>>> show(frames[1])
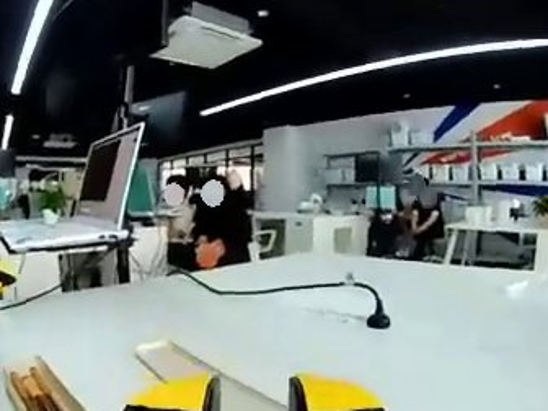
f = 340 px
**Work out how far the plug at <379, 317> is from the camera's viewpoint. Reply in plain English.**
Depth: 1.5 feet.

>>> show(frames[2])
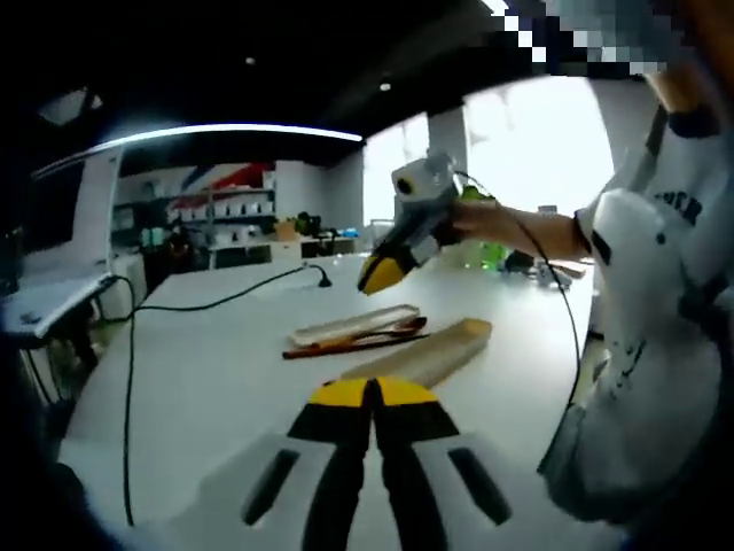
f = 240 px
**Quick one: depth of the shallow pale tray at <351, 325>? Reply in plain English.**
I'd say 1.3 feet.

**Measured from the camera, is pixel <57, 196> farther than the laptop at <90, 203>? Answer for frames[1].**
yes

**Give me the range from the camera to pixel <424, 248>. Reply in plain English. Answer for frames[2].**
Close to 0.9 feet.

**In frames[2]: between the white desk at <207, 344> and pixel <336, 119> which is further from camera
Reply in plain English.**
Pixel <336, 119> is further away.

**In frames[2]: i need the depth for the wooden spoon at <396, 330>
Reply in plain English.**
I'd say 1.2 feet.

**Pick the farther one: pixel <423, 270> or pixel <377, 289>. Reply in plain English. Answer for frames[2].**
The more distant is pixel <423, 270>.

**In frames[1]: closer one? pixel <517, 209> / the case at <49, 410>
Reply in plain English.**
I'd say the case at <49, 410>.

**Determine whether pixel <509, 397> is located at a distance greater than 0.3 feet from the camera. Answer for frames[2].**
yes

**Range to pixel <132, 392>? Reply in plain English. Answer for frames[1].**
About 0.9 feet from the camera.

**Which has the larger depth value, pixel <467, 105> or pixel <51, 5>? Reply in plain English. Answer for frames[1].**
Probably pixel <467, 105>.

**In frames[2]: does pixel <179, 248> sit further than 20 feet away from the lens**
no

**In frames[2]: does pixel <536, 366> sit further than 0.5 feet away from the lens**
yes

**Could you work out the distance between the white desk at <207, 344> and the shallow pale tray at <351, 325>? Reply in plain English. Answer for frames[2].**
Around 0.8 feet, point to point.

